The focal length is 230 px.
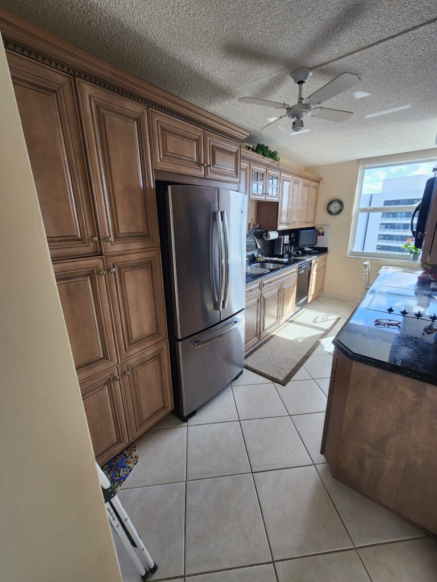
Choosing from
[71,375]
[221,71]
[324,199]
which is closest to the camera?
[71,375]

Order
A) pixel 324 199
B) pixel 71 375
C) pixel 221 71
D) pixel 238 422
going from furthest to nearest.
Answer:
pixel 324 199 → pixel 238 422 → pixel 221 71 → pixel 71 375

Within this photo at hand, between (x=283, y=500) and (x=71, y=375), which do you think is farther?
(x=283, y=500)

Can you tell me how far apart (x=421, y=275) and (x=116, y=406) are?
3.69m

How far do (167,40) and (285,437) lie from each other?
265cm

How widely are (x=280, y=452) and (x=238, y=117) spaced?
292 cm

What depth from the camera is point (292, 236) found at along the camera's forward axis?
4.38m

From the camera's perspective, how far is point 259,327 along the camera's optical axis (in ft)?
9.70

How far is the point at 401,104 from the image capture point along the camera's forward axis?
6.77ft

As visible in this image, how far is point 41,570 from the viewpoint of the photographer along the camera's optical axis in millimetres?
639

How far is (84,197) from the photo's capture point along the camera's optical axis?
1.20m

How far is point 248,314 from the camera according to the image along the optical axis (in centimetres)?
269

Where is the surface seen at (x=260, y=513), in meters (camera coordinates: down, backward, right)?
(1.26, -1.32, 0.24)

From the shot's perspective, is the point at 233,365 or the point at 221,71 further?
the point at 233,365

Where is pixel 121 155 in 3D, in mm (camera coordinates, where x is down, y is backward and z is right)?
(-759, -1306, -543)

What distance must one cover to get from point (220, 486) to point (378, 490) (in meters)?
0.90

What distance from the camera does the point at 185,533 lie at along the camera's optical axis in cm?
124

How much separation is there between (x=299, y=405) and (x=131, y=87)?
2579 mm

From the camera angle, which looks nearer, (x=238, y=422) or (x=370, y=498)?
(x=370, y=498)

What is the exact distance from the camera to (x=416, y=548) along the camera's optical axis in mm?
1157

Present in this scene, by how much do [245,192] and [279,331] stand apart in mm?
1957

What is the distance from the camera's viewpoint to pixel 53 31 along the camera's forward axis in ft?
3.93

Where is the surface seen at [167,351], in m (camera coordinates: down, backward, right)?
(0.46, -1.75, -0.39)
